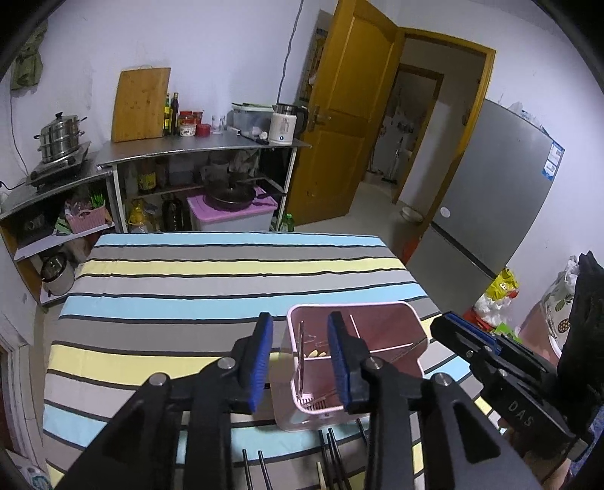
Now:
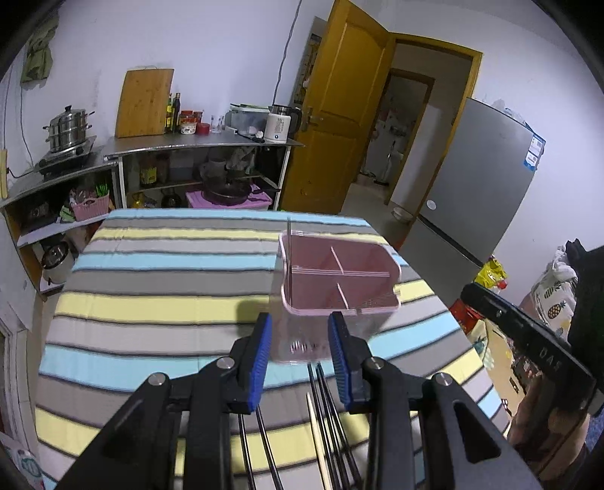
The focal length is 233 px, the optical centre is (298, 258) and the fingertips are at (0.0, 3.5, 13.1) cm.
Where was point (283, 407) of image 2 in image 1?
[292, 476]
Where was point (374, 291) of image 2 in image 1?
[396, 358]
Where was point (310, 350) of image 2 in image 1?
[322, 416]
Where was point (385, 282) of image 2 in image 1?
[407, 351]
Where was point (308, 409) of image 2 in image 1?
[317, 476]
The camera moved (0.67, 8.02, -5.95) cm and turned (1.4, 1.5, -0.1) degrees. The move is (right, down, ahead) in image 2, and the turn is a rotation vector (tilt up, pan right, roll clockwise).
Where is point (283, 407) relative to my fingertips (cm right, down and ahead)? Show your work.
Same point in image 1: (292, 476)
Lens distortion: too large to triangulate
Depth ≈ 23.5 cm
Right of the camera ≈ -1.8 cm
Down from the camera ≈ 17.6 cm
Offset = (right, down, depth) − fingertips = (-1.8, 17.6, 23.5) − (0.0, 3.5, 13.1) = (-1.8, 14.1, 10.4) cm
If I closed now, would that point be between the fingertips? no
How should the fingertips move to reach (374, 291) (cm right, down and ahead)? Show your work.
Same point in image 1: (396, 358)
Lens distortion: too large to triangulate
Depth ≈ 29.1 cm
Right of the camera ≈ 9.9 cm
Down from the camera ≈ 4.2 cm
Offset = (right, down, depth) − fingertips = (9.9, 4.2, 29.1) − (0.0, 3.5, 13.1) = (9.9, 0.7, 16.0) cm
If I closed now, would that point be between the fingertips? no
